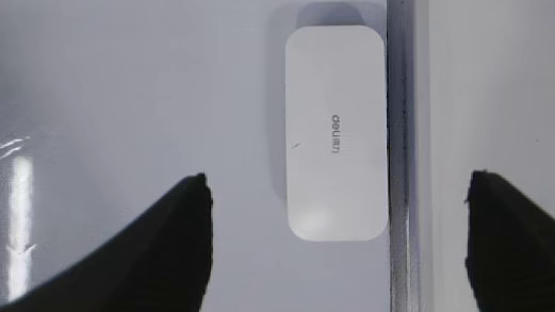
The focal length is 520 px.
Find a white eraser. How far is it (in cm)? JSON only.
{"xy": [337, 161], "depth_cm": 31.7}
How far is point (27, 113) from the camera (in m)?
0.356
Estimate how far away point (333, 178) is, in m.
0.318
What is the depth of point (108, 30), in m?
0.356
